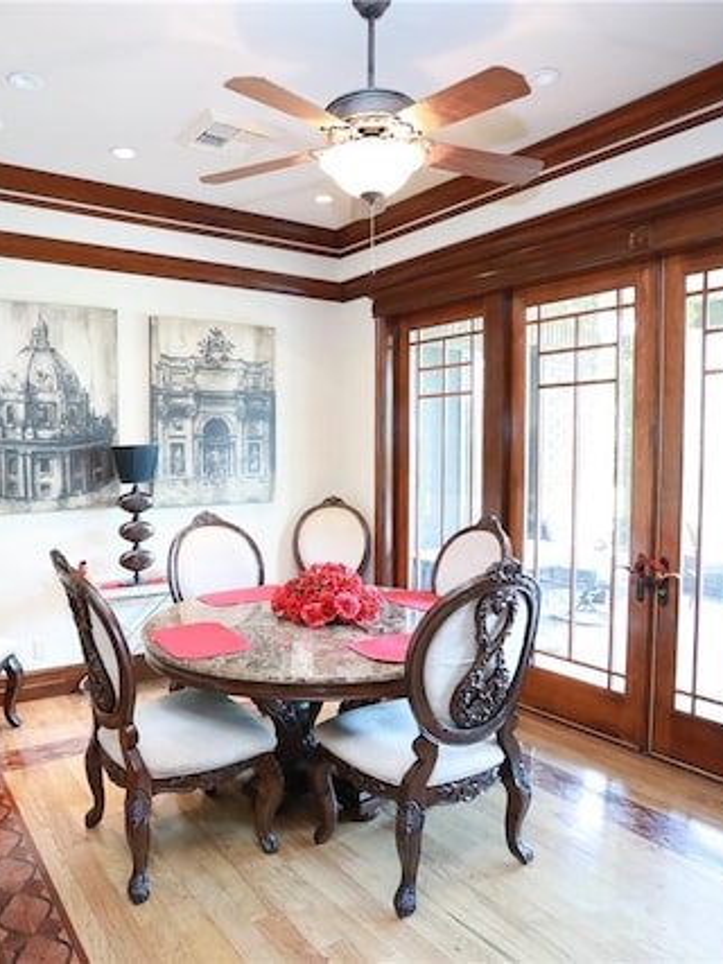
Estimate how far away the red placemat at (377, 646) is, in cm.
258.4
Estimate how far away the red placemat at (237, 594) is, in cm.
344.7
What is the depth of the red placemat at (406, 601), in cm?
346.0
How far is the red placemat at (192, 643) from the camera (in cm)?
269.5
